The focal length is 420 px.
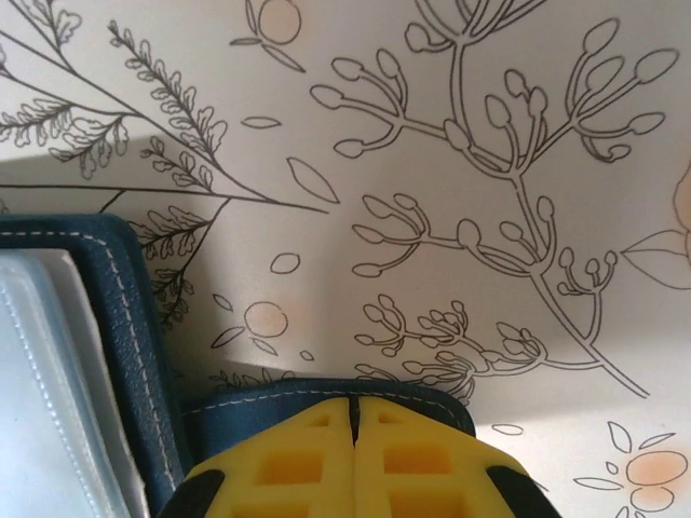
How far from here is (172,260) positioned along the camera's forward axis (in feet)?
0.275

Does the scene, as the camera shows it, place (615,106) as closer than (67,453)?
Yes

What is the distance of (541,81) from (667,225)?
35mm

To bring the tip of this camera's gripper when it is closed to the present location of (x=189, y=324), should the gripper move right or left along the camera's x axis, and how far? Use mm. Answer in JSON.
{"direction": "left", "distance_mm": 35}

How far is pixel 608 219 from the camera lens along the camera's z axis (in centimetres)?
7.4

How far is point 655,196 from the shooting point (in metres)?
0.072

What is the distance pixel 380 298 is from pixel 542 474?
0.199ft

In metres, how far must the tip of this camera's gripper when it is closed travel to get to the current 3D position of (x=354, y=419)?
0.012

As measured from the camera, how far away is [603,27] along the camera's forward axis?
0.062 m

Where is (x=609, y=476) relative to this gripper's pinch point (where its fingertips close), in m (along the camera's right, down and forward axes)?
(0.060, 0.015, 0.004)

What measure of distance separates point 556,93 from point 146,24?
0.219 ft

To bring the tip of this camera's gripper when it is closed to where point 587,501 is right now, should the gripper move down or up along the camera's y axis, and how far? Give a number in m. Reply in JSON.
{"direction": "down", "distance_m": 0.023}

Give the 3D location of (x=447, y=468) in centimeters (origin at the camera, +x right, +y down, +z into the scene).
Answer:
(1.6, 3.4, 6.8)

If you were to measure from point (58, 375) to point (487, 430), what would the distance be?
0.088m

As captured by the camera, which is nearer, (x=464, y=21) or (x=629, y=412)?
(x=464, y=21)

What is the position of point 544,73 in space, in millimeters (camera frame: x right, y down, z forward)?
(31, -29, 65)

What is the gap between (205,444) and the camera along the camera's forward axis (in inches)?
3.72

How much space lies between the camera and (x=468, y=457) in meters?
0.065

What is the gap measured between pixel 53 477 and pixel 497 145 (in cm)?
11.4

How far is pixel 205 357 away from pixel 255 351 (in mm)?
12

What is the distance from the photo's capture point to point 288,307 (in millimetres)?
86

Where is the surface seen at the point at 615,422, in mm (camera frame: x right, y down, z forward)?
(58, 36, 91)

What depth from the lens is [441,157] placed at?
0.072m

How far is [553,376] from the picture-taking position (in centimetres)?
8.8
